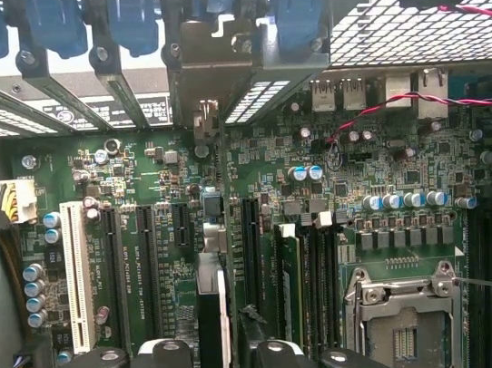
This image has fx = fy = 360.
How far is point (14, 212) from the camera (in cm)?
18.2
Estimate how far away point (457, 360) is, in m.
0.228
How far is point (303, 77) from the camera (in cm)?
11.3
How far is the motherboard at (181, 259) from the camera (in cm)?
22.0
